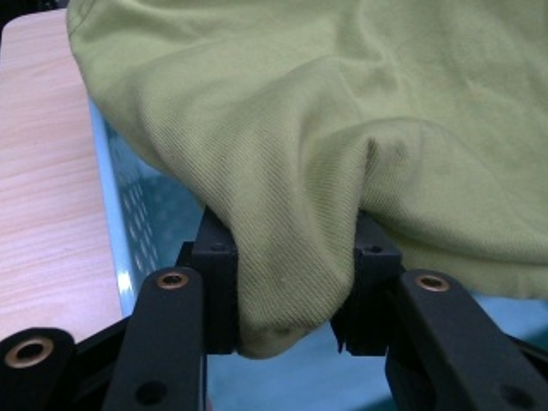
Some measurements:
### Where along the depth axis is the cloth at (288, 283), counting from the camera? Round it.
roughly 7 centimeters

### distance the cloth at (288, 283) and the spot at (110, 192)
Round it.
roughly 10 centimeters

### how far away is the spot at (447, 372) from the camera in this shot
Round it.
roughly 5 centimeters

### How far does the camera sit from the spot at (134, 262)? Round it.
roughly 14 centimeters

### Identify whichever of the spot at (521, 331) and the spot at (86, 122) lies farther from the camera.
the spot at (86, 122)

### How far is the spot at (134, 262) from the spot at (86, 122)? Round it.
roughly 20 centimeters

